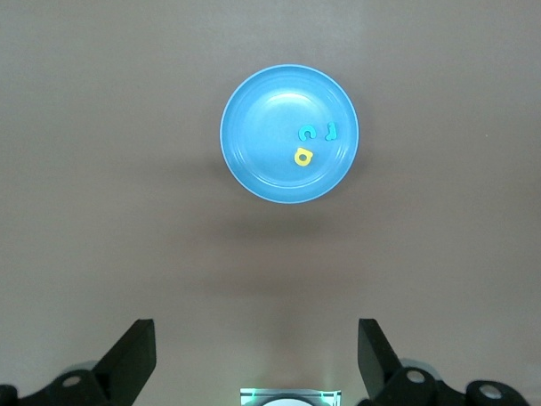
Along the gripper's axis, how far is the blue plate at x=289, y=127 ahead of the jaws? Use m. Roughly is fine.
Answer: 0.35
Identify whether the blue plate is left or right of the gripper in the image.
Answer: right
Is moving up or moving down in the wrist cam view what aims the gripper at the blue plate?
Answer: up
